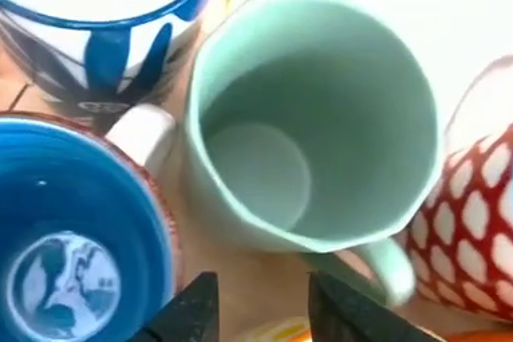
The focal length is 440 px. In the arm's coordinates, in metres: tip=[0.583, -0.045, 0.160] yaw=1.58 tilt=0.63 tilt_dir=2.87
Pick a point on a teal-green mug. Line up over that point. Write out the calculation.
Teal-green mug: at (307, 121)
Where the gripper would land: (194, 310)
Offset right in the image ≈ 0.042 m
Offset up in the image ≈ 0.086 m
Image right, in the arm's axes = (cos(yaw), sin(yaw)) = (cos(1.58), sin(1.58)) = (-0.009, 1.000)
Image up, in the arm's axes = (-sin(yaw), cos(yaw)) = (-1.000, -0.009)
Move = offset right × image right + offset up × image up = 0.042 × (-0.009, 1.000) + 0.086 × (-1.000, -0.009) = (-0.086, 0.041) m
New position = tip + move = (0.583, -0.045) + (-0.086, 0.041) = (0.497, -0.004) m
Distance to move = √((-0.086)² + 0.041²) = 0.095 m
Lined up before the move (within 0.02 m)? 0.095 ≥ 0.02, so no
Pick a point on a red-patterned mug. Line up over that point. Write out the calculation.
Red-patterned mug: at (488, 215)
Where the gripper would land: (194, 310)
Offset right in the image ≈ 0.085 m
Offset up in the image ≈ 0.028 m
Image right, in the arm's axes = (cos(yaw), sin(yaw)) = (cos(1.58), sin(1.58)) = (-0.009, 1.000)
Image up, in the arm's axes = (-sin(yaw), cos(yaw)) = (-1.000, -0.009)
Move = offset right × image right + offset up × image up = 0.085 × (-0.009, 1.000) + 0.028 × (-1.000, -0.009) = (-0.029, 0.085) m
New position = tip + move = (0.583, -0.045) + (-0.029, 0.085) = (0.554, 0.040) m
Distance to move = √((-0.029)² + 0.085²) = 0.090 m
Lined up before the move (within 0.02 m)? 0.090 ≥ 0.02, so no
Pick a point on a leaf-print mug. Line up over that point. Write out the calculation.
Leaf-print mug: at (93, 12)
Where the gripper would land: (194, 310)
Offset right in the image ≈ -0.049 m
Offset up in the image ≈ 0.075 m
Image right, in the arm's axes = (cos(yaw), sin(yaw)) = (cos(1.58), sin(1.58)) = (-0.009, 1.000)
Image up, in the arm's axes = (-sin(yaw), cos(yaw)) = (-1.000, -0.009)
Move = offset right × image right + offset up × image up = -0.049 × (-0.009, 1.000) + 0.075 × (-1.000, -0.009) = (-0.075, -0.050) m
New position = tip + move = (0.583, -0.045) + (-0.075, -0.050) = (0.508, -0.095) m
Distance to move = √((-0.075)² + (-0.050)²) = 0.090 m
Lined up before the move (within 0.02 m)? 0.090 ≥ 0.02, so no
